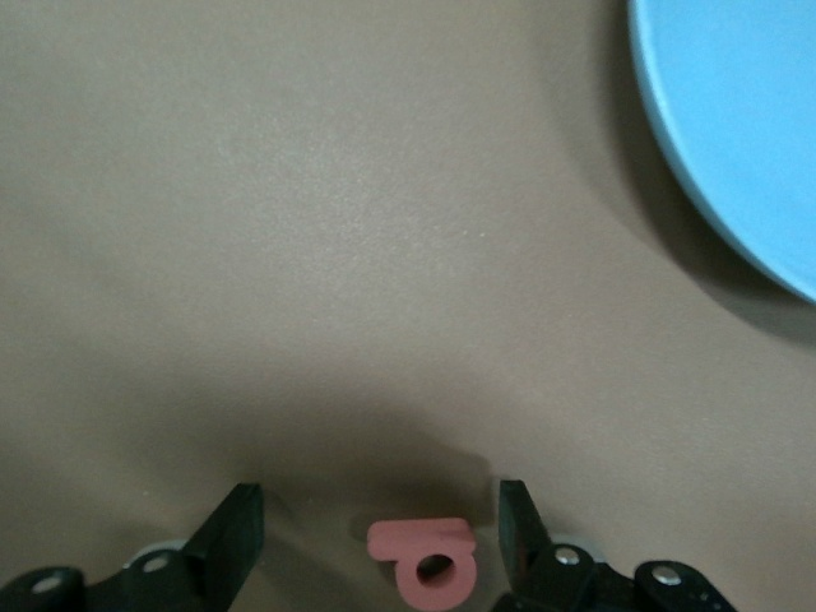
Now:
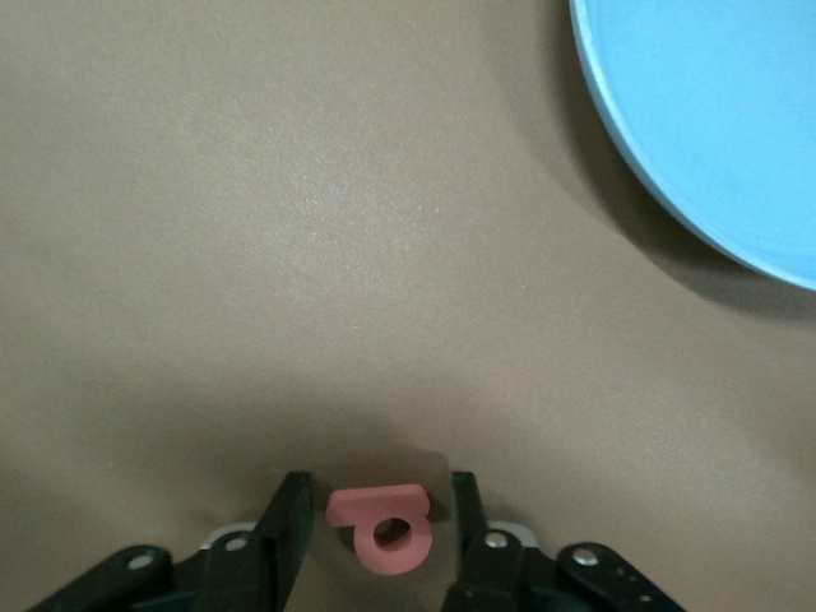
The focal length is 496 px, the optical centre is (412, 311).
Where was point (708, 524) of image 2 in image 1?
[756, 566]
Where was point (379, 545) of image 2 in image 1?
[422, 580]
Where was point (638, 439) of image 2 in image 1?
[684, 475]
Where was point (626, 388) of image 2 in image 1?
[673, 422]
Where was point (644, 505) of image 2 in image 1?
[689, 544]
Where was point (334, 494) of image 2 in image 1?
[374, 525]
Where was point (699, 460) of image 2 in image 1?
[747, 499]
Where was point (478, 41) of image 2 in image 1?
[528, 57]
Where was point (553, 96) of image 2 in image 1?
[605, 116]
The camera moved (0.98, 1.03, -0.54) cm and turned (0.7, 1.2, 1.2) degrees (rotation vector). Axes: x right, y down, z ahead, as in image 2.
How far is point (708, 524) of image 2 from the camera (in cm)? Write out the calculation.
In image 1: (756, 566)
Lens distortion: small
Corrected for the turn = (756, 566) rotated by (-0.7, -1.2, -1.2) degrees = (748, 563)
Shift in x = 748 - 708 = 40 px
Pixels from centre = 748 - 412 = 336 px
Depth = (focal length * move right - pixels from centre * move ahead) / shift = (496 * 0.98 - 336 * (-0.54)) / 40 = (486.08 - (-181.44)) / 40 = 667.52 / 40 = 16.7 cm
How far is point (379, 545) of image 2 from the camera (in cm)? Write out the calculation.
In image 1: (422, 580)
Lens distortion: small
Corrected for the turn = (422, 580) rotated by (-0.7, -1.2, -1.2) degrees = (417, 588)
Shift in y = 588 - 545 = 43 px
Pixels from centre = 588 - 311 = 277 px
Depth = (focal length * move down - pixels from centre * move ahead) / shift = (496 * 1.03 - 277 * (-0.54)) / 43 = (510.88 - (-149.58)) / 43 = 660.46 / 43 = 15.4 cm
